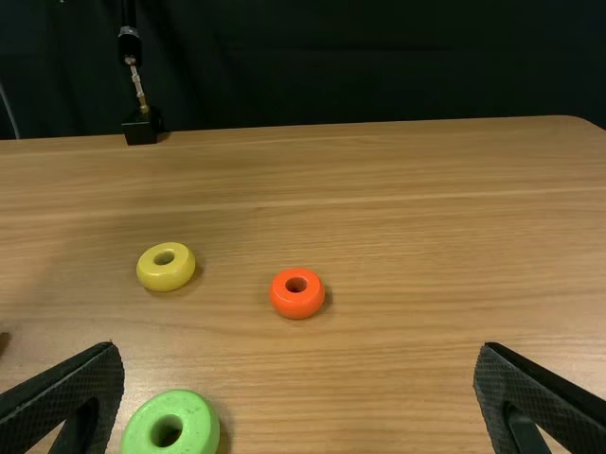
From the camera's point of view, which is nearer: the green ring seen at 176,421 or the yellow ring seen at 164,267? the green ring
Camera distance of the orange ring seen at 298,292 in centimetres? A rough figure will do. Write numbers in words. twenty-eight centimetres
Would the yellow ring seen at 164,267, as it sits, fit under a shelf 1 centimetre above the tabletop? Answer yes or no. no
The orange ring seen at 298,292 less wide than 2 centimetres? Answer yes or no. no
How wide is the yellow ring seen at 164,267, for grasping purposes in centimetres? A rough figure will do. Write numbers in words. five centimetres
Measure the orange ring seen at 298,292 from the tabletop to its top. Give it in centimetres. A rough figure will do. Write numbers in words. two centimetres
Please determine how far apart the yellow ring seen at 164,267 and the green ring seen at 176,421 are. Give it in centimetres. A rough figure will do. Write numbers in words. thirteen centimetres
